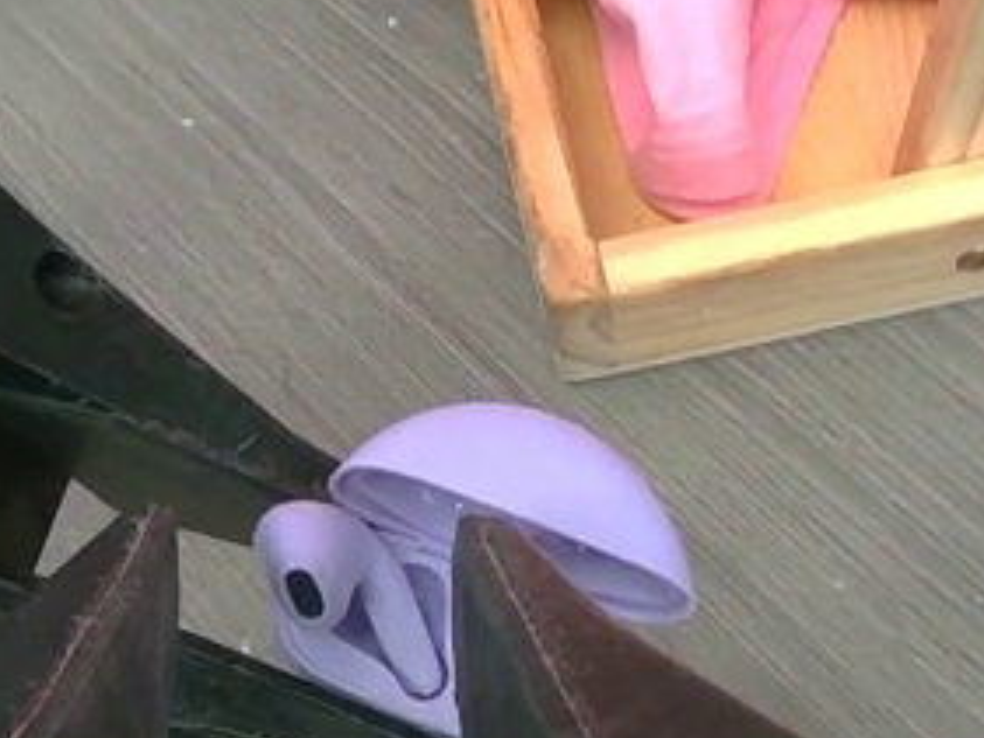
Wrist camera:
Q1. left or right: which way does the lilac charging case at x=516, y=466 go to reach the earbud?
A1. left

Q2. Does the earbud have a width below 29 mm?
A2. Yes.

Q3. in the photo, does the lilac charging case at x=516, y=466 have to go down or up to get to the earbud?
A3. down

